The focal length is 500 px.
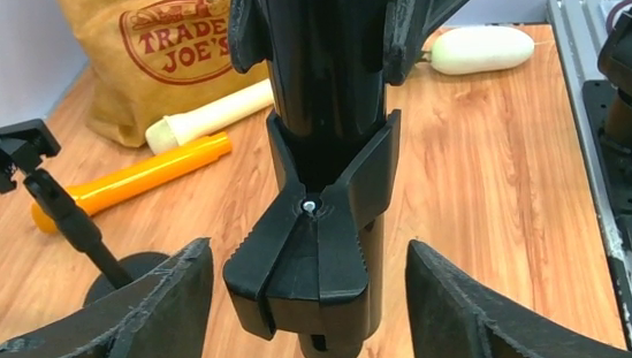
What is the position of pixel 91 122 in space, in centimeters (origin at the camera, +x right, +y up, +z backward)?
(-30.6, 7.7, -67.6)

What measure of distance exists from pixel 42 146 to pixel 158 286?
0.929 feet

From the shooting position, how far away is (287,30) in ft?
0.42

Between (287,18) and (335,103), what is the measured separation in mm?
27

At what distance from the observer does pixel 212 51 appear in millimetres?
607

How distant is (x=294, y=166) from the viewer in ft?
0.50

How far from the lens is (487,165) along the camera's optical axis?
54.9 cm

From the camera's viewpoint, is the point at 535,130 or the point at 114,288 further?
the point at 535,130

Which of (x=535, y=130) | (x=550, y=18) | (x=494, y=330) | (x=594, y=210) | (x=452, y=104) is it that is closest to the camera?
(x=494, y=330)

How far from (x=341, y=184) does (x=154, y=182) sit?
47.6cm

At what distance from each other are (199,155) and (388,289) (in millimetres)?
274

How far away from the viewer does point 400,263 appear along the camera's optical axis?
18.92 inches

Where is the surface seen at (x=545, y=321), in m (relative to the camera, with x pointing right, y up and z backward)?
(0.042, -0.026, -0.090)

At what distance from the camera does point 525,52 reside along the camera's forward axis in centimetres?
63.5

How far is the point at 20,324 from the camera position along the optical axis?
0.49 meters

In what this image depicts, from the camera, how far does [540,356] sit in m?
0.07

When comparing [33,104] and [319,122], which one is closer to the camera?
[319,122]

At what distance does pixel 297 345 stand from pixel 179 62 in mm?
358

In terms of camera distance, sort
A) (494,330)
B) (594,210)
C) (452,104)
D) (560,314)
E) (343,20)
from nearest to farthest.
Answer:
(494,330) → (343,20) → (560,314) → (594,210) → (452,104)

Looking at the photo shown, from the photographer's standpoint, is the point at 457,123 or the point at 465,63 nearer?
the point at 457,123

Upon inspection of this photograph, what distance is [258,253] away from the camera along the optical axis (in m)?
0.13

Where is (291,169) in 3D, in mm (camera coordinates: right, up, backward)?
(-7, 3, -151)

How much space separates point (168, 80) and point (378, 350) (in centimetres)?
39.2
